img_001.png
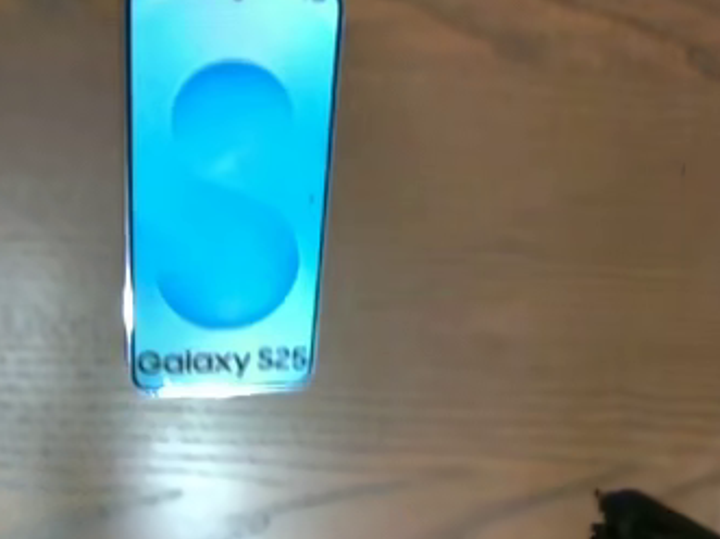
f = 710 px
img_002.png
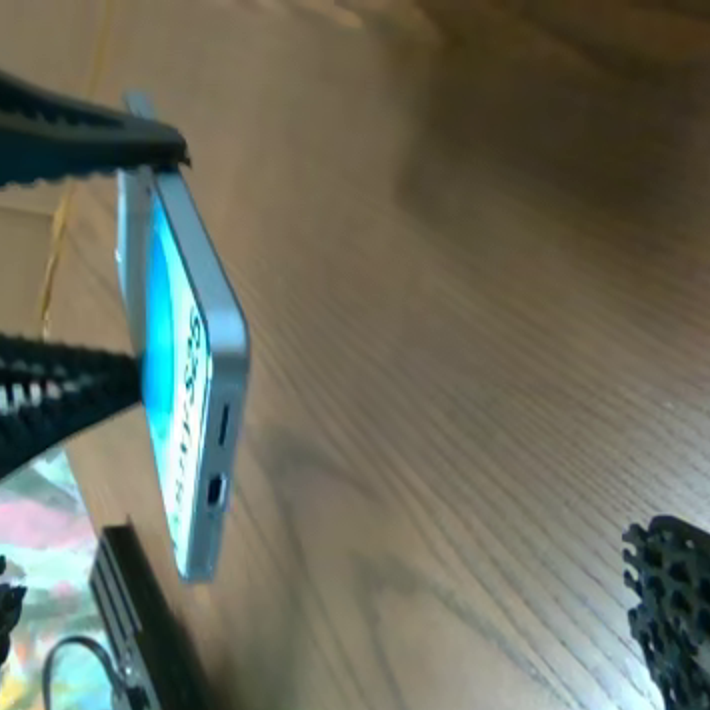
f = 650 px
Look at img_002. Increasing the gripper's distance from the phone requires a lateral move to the right.
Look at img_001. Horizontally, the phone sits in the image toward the left.
